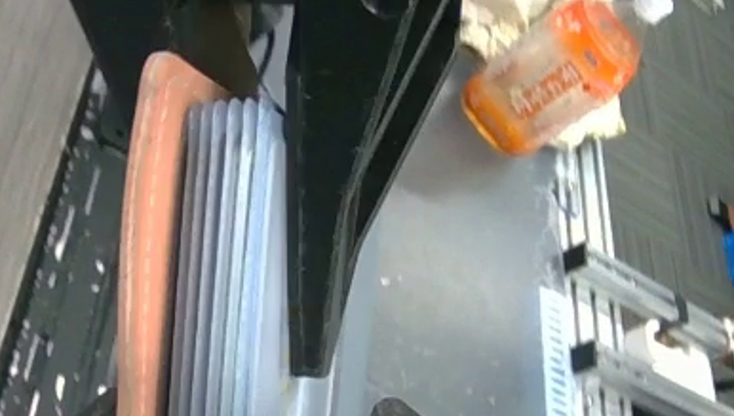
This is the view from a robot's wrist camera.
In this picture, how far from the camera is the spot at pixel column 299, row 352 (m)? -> 0.149 meters.
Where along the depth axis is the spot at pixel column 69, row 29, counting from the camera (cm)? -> 59.8 centimeters.
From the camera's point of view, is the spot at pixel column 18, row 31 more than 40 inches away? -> No.
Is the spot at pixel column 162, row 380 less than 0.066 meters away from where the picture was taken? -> No.
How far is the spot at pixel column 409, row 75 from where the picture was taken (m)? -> 0.161 meters.
